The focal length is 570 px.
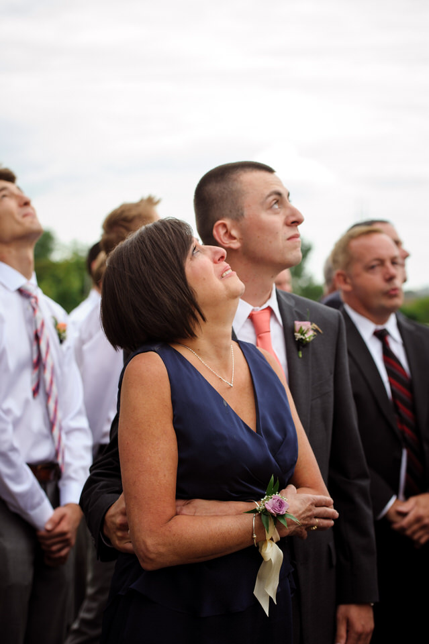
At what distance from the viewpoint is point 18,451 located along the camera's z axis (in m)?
3.57

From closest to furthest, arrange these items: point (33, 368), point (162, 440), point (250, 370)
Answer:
point (162, 440) → point (250, 370) → point (33, 368)

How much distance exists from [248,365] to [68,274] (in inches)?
2830

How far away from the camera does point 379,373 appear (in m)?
4.18

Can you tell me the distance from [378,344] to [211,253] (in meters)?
2.49

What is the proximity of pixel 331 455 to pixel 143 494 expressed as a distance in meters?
1.46

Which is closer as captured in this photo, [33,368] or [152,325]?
[152,325]

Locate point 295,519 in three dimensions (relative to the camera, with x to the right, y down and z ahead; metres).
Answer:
(0.30, 0.73, 2.09)

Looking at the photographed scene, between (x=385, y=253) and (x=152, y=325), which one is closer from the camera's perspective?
(x=152, y=325)

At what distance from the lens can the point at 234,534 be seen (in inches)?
79.7

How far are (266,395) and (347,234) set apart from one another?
117 inches

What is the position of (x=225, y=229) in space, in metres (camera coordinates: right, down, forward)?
(0.06, -0.54, 3.31)

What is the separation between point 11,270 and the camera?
4.03 metres

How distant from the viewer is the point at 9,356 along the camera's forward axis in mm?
3766

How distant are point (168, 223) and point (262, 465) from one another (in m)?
1.07

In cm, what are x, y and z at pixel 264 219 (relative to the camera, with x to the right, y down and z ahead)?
(28, -58, 321)

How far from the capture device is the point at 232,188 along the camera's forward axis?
11.0ft

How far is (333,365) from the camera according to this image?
10.5 ft

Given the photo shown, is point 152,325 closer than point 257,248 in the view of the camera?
Yes

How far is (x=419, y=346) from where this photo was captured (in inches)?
177

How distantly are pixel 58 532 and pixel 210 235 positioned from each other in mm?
2171

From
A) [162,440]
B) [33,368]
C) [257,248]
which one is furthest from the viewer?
[33,368]

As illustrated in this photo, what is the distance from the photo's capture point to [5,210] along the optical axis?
4.11 m
